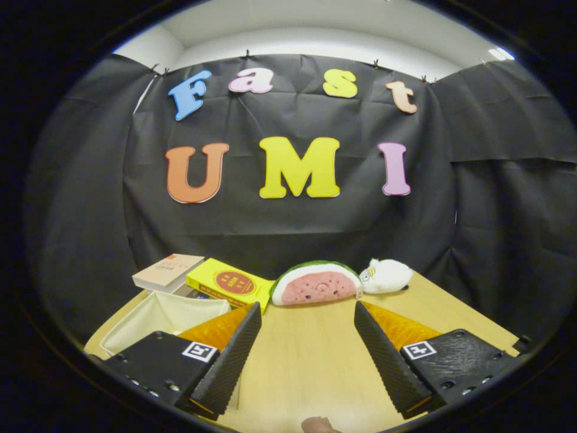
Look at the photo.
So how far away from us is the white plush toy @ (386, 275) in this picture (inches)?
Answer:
21.6
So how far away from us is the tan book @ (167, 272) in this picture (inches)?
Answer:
21.3
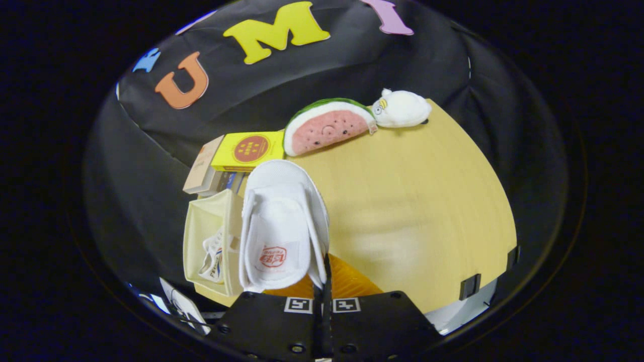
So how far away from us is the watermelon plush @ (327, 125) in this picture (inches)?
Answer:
17.1
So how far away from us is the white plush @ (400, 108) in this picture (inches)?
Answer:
15.5
